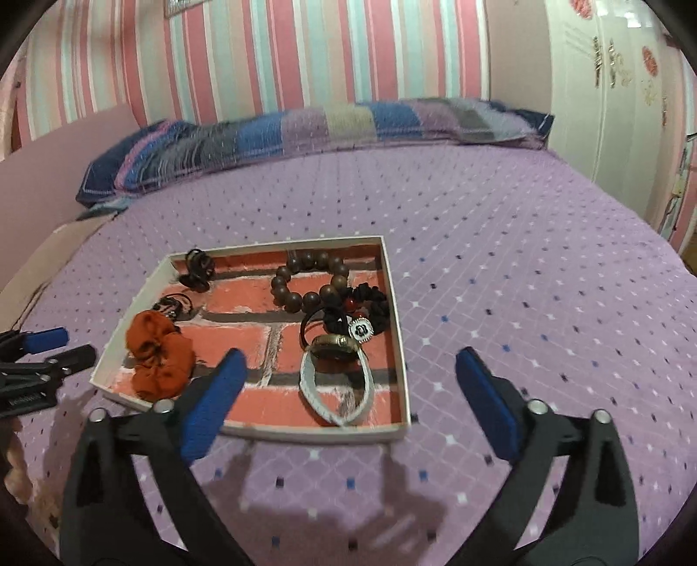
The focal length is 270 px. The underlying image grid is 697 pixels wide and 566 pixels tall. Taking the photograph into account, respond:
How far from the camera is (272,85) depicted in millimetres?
1194

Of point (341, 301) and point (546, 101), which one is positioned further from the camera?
point (546, 101)

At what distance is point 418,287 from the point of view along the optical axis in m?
0.311

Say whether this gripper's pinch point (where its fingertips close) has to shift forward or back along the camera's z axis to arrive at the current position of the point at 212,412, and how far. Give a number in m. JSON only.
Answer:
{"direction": "back", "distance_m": 0.053}

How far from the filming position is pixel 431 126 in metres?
0.841

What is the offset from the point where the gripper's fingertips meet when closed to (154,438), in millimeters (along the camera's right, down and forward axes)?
(-55, 9, -78)

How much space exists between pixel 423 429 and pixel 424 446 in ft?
0.048

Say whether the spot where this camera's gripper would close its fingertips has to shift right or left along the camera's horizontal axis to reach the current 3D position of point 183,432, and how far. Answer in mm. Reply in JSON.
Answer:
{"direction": "left", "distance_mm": 49}

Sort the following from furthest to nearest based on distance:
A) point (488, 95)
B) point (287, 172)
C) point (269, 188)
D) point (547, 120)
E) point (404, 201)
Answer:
point (488, 95) > point (547, 120) > point (287, 172) > point (269, 188) > point (404, 201)

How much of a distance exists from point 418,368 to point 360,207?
327 mm

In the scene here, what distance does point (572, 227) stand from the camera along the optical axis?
15.20 inches

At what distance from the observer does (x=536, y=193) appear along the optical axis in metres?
0.505

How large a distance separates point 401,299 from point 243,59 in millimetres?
1616

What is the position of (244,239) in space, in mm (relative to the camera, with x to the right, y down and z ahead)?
(-175, -63, 428)

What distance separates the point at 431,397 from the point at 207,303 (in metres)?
0.285

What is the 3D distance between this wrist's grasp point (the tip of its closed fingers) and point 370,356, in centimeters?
12.2

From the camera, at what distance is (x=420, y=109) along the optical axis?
85.8 cm

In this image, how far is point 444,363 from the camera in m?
0.229

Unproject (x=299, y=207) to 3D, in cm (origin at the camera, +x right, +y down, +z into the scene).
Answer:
(-9.3, -13.5, 50.2)

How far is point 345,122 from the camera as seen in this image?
83.4cm

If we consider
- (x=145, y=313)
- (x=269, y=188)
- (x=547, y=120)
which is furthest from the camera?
(x=547, y=120)

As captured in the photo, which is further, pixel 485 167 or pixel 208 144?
pixel 208 144

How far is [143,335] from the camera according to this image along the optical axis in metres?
0.207

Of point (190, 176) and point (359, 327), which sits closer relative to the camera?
point (359, 327)

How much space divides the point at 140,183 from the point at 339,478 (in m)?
1.245

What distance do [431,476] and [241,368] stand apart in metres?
0.158

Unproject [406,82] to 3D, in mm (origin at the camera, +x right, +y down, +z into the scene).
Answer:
(330, -1107, 1208)
